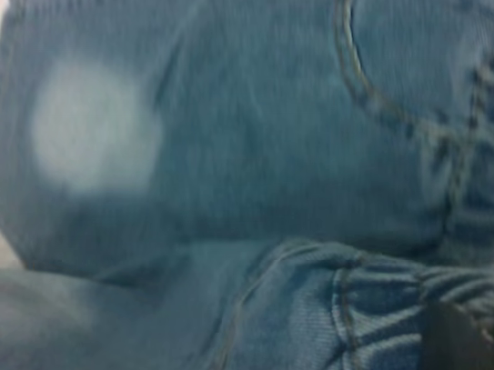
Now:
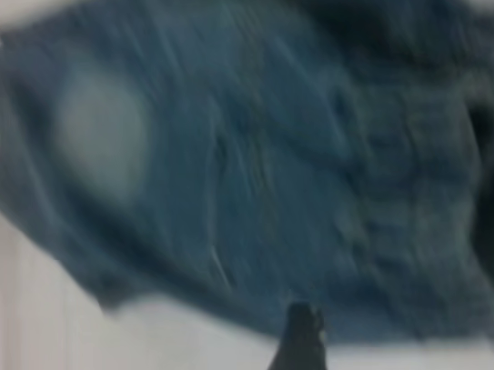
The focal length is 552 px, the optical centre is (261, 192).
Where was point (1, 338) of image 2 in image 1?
out of view
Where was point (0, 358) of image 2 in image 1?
out of view
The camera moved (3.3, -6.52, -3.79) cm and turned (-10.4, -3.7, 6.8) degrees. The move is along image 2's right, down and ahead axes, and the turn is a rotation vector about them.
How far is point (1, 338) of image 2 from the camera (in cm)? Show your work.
Match in image 1: out of view, so can't triangulate
Estimated depth ≈ 58.3 cm
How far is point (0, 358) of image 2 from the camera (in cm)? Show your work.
Match in image 1: out of view, so can't triangulate
Estimated depth ≈ 58.8 cm
